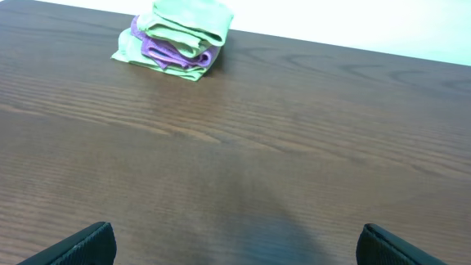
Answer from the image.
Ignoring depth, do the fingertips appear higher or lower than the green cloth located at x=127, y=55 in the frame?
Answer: lower
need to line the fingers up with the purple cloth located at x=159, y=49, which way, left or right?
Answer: left
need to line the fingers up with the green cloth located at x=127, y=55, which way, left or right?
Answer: left
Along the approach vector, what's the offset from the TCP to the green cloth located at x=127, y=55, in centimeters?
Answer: ~37 cm
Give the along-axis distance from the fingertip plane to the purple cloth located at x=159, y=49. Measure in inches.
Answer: ~13 in
